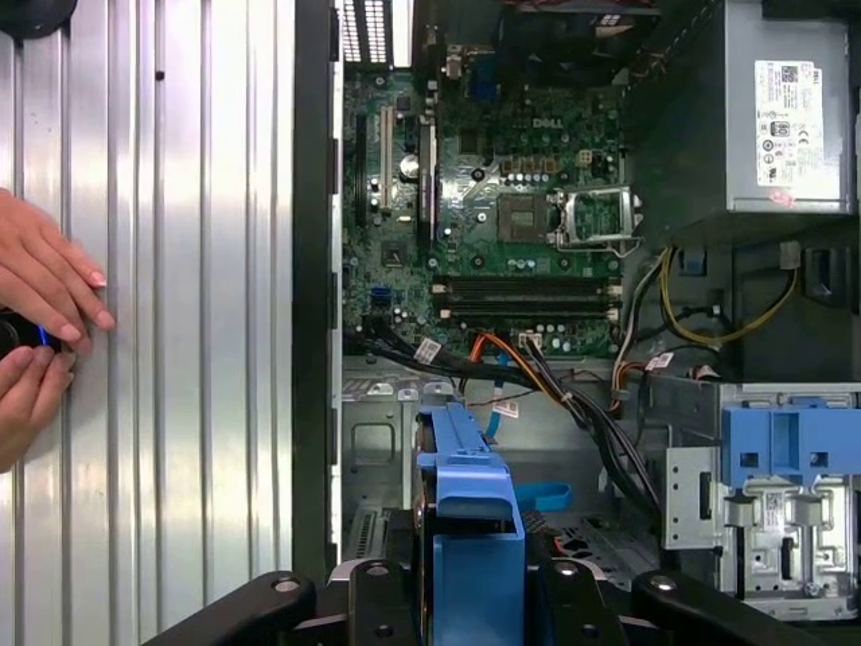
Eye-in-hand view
Q: The white printed sticker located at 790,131 is where the motherboard located at 489,209 has to end up. Which way does it move, left or right?
A: right
Q: For grasp planning: is the width of the white printed sticker more than 4 inches? True or false?
A: false
